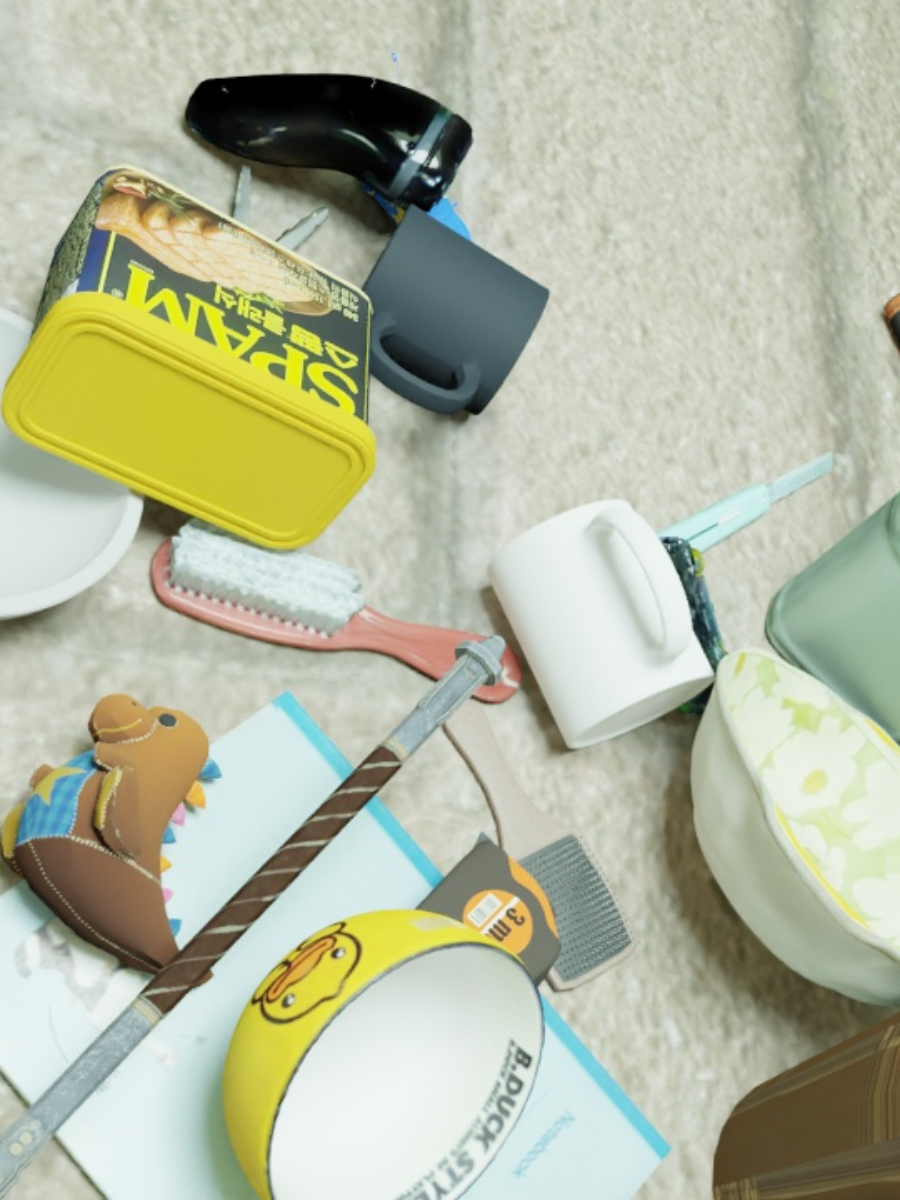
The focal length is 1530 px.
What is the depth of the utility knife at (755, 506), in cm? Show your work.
Opposite edges: (667, 538), (834, 455)
Physical size parallel to the image plane ≈ 10.0 cm
Size in pixels = √((834 − 667)² + (538 − 455)²) = 186 px
Depth = focal length × physical size ÷ size in pixels = 1530 × 10.0 ÷ 186 = 82.3 cm
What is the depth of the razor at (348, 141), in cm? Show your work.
Opposite edges: (195, 88), (460, 166)
Physical size parallel to the image plane ≈ 13.5 cm
Size in pixels = √((460 − 195)² + (166 − 88)²) = 276 px
Depth = focal length × physical size ÷ size in pixels = 1530 × 13.5 ÷ 276 = 74.8 cm
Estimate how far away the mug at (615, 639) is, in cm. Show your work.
Opposite edges: (555, 515), (654, 721)
Physical size parallel to the image plane ≈ 10.2 cm
Size in pixels = √((654 − 555)² + (721 − 515)²) = 229 px
Depth = focal length × physical size ÷ size in pixels = 1530 × 10.2 ÷ 229 = 68.1 cm
